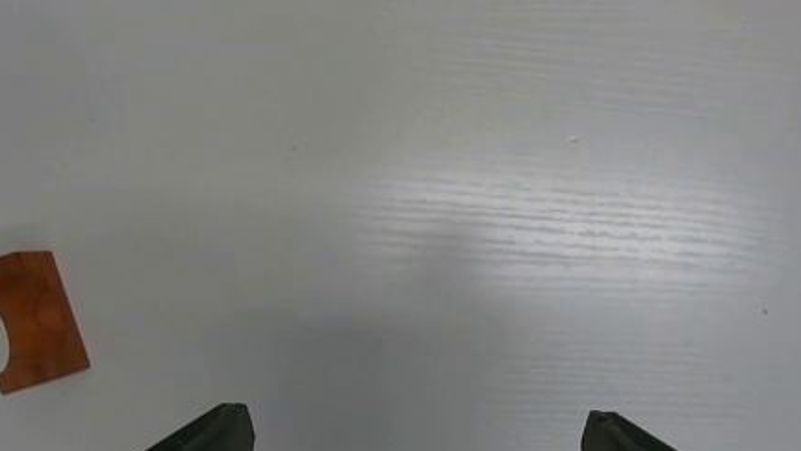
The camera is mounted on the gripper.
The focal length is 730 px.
**Question:** What advance is still needed to bring the fingertips level with the reddish-brown arch block seen at (23, 284), in centimeters? Spell it out.
**Answer:** fifteen centimetres

**Question:** right of the claw: the reddish-brown arch block seen at (23, 284)?
**Answer:** no

